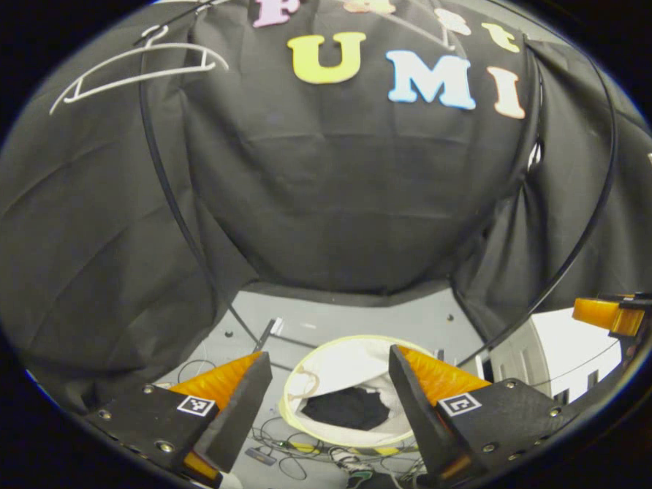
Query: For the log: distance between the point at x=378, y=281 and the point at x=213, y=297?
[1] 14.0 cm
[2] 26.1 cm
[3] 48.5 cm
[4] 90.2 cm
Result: [4] 90.2 cm
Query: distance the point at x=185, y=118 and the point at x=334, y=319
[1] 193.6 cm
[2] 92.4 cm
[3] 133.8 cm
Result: [3] 133.8 cm
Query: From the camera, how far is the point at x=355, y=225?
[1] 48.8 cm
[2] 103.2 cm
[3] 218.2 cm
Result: [2] 103.2 cm
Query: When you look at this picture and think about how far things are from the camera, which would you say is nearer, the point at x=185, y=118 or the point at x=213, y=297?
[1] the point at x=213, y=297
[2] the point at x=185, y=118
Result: [2] the point at x=185, y=118
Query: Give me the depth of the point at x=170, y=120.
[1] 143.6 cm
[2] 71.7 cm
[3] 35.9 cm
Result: [2] 71.7 cm
